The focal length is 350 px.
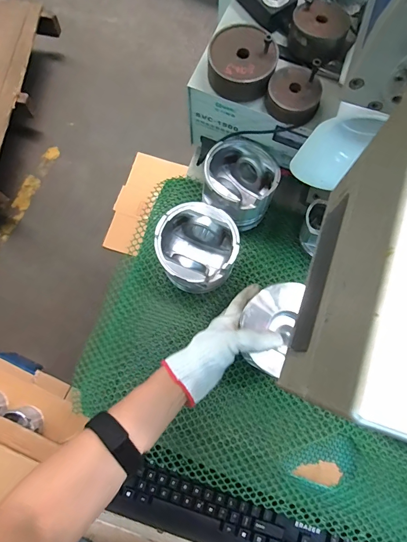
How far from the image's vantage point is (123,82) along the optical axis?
1600 millimetres

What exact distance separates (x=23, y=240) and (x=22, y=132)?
41.7 cm

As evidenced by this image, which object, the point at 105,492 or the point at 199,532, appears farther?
the point at 199,532

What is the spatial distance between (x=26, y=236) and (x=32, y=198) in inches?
6.29

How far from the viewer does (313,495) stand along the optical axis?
484 millimetres

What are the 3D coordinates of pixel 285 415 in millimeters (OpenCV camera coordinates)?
(118, 207, 499)

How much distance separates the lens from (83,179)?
57.18 inches

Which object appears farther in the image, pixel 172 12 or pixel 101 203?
pixel 172 12

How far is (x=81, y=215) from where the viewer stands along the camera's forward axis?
144.0cm

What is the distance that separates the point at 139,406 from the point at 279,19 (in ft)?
1.75

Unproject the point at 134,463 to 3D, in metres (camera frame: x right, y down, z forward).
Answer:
(-0.069, 0.192, 0.348)

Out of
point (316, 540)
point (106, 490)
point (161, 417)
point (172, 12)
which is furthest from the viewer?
point (172, 12)

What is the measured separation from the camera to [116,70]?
5.186 feet

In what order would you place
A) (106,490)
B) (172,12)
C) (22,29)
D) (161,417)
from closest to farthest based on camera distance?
(106,490)
(161,417)
(22,29)
(172,12)

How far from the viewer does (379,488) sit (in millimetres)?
487

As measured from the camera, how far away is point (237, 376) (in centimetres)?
51.0

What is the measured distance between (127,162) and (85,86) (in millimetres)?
389

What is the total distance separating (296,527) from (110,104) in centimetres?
162.4

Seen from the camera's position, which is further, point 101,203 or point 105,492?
point 101,203

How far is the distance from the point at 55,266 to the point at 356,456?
125.5cm

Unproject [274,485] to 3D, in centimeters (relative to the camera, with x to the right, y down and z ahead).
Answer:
(9.9, 29.9, 48.6)

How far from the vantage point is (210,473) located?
0.49 m

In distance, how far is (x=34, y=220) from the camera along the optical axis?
1.41 metres
